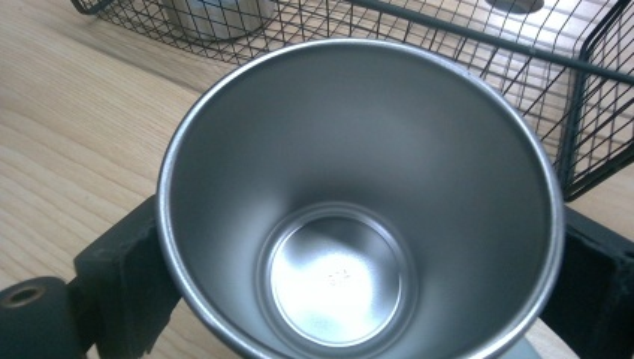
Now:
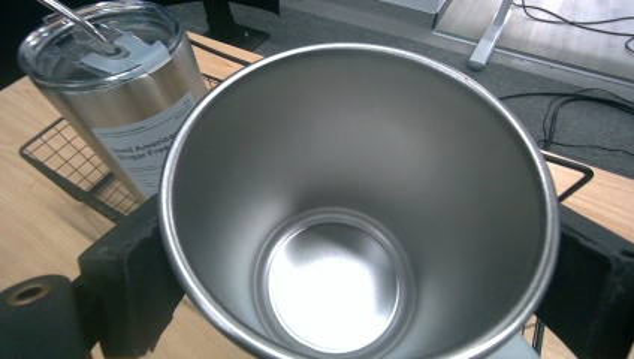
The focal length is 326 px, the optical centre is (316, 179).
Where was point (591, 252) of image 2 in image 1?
on the gripper
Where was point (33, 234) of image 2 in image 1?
[30, 48]
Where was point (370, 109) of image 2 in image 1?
moved
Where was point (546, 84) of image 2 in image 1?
hidden
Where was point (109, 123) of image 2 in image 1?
out of view
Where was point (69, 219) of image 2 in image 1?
[73, 35]
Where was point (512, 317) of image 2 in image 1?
on the gripper
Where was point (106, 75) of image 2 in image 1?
out of view
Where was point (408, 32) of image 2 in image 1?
out of view
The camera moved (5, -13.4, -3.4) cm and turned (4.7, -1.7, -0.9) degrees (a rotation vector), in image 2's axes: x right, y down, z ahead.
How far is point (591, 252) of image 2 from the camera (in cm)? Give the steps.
Same point in image 1: it moves with the camera, so can't triangulate
Estimated depth ≈ 6.2 cm
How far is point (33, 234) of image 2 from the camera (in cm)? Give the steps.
Same point in image 1: (30, 48)
Lens distortion: small
With the camera's turn undone = (30, 48) rotated by (-4.7, 1.7, 0.9) degrees = (56, 77)
Shift in y = 77 − 234 = -157 px
Pixels from centre = 77 − 179 = -102 px
Depth = (focal length × move down − pixels from centre × move ahead) ÷ shift = (326 × (-13.4) − (-102) × (-3.4)) ÷ (-157) = (-4368.4 − 346.8) ÷ (-157) = -4715.2 ÷ (-157) = 30.0 cm
